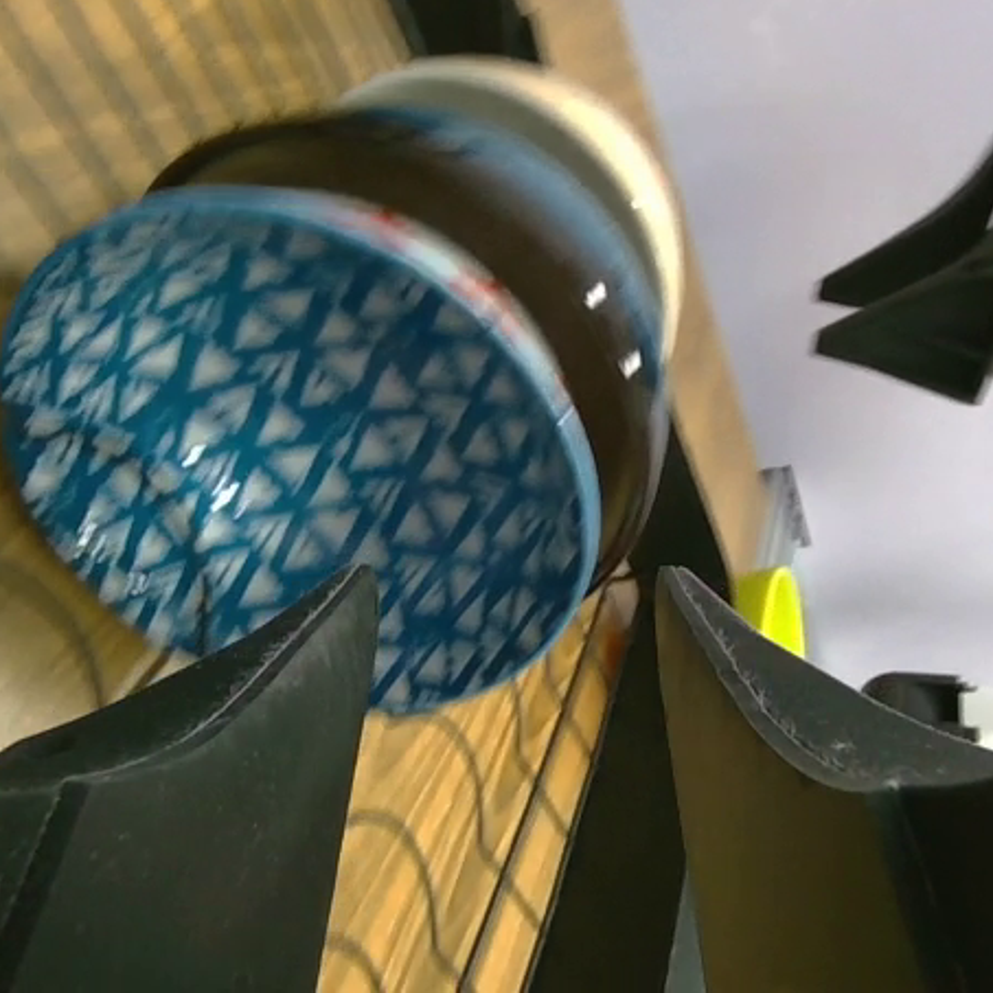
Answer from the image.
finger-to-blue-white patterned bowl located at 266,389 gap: 2.4 inches
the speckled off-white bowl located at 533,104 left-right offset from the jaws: right: 0.1 inches
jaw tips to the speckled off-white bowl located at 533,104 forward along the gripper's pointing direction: 4.4 inches
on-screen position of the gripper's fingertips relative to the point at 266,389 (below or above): below
